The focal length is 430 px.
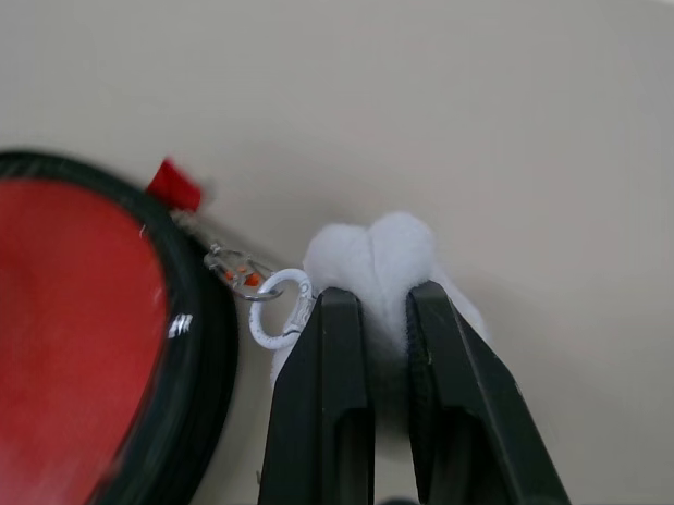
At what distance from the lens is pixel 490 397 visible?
0.206 ft

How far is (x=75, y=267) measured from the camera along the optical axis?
0.163m

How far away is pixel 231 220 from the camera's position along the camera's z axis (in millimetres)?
185

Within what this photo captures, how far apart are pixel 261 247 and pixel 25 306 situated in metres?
0.092

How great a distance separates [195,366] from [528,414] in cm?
11.5

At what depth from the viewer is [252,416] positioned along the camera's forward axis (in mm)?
166

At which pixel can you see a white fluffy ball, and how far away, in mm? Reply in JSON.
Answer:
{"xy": [367, 258], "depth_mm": 86}

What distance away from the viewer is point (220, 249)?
17.3 cm

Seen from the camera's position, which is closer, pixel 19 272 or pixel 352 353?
pixel 352 353

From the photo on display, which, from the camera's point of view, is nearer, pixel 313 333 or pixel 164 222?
pixel 313 333

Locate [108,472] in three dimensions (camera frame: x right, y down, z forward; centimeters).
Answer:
(-7.3, 7.0, 13.4)

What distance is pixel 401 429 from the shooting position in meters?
0.077

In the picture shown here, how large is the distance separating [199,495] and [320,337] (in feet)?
0.397

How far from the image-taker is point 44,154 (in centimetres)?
18.1

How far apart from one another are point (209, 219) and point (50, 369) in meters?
0.081

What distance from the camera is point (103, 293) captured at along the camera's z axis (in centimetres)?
15.8

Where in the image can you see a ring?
(278, 310)

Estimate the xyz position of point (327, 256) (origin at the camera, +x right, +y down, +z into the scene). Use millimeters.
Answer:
(-2, 1, 90)
